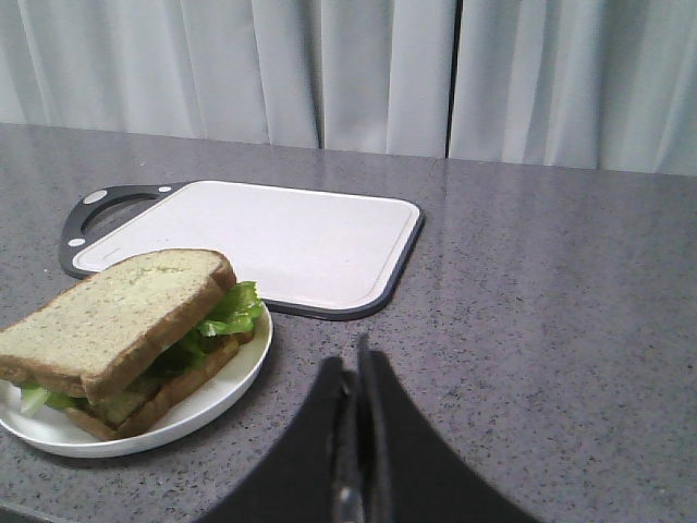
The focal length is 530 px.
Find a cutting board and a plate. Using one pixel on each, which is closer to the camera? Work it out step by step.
Cutting board: at (325, 255), depth ≈ 51.1 cm
Plate: at (49, 430), depth ≈ 32.7 cm
Comparison: 32.7 < 51.1
Closer to the camera: plate
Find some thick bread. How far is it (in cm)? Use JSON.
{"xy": [83, 345], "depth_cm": 30.2}
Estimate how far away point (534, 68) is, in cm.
69.4
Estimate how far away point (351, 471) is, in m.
0.09
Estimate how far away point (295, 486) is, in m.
0.07
